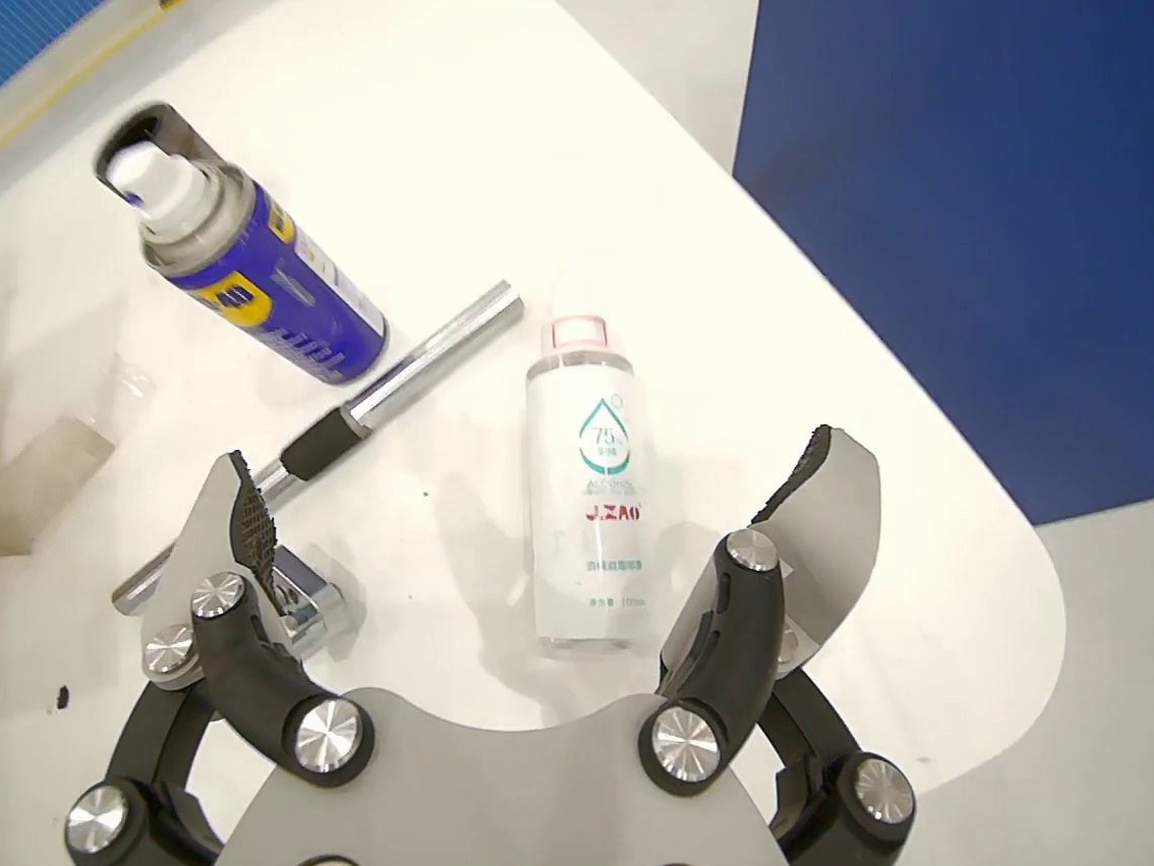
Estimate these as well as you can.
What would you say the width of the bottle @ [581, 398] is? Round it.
about 4 cm

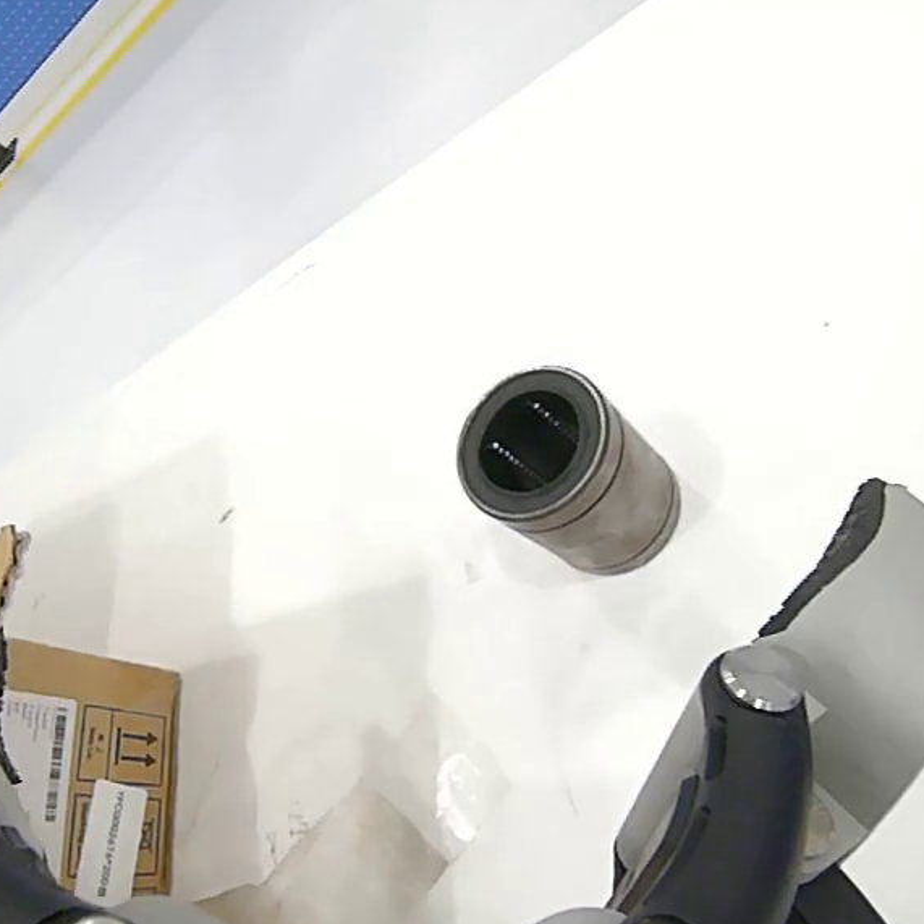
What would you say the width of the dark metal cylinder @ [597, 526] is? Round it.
about 5 cm

